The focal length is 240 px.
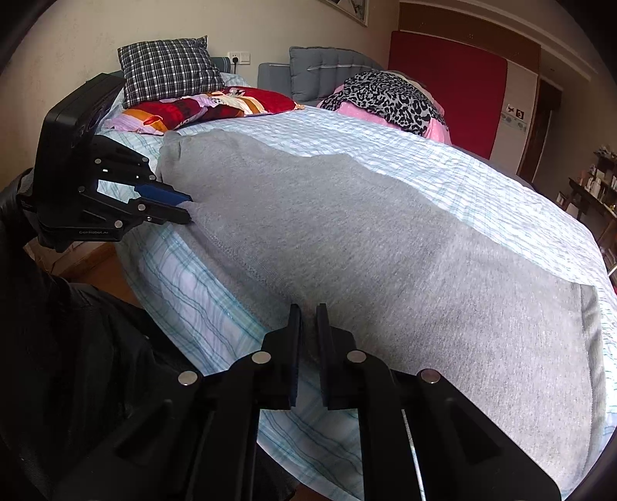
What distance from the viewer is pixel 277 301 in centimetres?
14.8

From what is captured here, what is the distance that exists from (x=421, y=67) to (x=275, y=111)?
3.251m

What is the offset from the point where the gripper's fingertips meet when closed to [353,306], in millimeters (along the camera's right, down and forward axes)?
(28, -4, 10)

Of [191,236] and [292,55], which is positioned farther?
[292,55]

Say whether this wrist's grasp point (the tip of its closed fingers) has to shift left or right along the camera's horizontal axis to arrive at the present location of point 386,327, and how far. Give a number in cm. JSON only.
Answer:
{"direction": "right", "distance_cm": 4.6}

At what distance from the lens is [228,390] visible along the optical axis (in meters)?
0.060

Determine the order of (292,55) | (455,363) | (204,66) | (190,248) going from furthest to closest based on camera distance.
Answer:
1. (292,55)
2. (204,66)
3. (190,248)
4. (455,363)

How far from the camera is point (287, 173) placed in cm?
29.7

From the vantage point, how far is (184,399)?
0.176ft

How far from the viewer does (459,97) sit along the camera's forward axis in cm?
226.1

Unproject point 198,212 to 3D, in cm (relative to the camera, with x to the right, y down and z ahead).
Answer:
(-10.4, -3.9, 21.1)

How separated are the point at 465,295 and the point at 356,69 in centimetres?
234.9

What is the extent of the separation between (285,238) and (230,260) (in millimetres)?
45

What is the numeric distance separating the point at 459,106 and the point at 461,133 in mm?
396

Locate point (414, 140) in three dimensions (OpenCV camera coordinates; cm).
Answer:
(35.3, -36.5, 65.6)

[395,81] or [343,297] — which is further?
[395,81]

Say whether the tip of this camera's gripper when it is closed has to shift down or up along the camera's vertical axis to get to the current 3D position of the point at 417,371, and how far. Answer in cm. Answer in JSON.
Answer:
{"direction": "down", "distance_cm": 2.8}

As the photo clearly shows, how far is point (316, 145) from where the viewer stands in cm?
50.7

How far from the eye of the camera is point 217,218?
20.2cm

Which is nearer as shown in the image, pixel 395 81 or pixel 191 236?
pixel 191 236

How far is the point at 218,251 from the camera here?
0.181m

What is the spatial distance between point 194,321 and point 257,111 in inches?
30.38

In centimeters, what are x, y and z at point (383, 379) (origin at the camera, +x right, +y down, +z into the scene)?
(2.5, 4.1, 6.6)

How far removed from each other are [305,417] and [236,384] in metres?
0.089

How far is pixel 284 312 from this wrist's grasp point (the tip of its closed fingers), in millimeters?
21

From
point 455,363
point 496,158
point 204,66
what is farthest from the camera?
point 496,158

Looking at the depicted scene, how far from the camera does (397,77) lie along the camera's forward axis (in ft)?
4.029
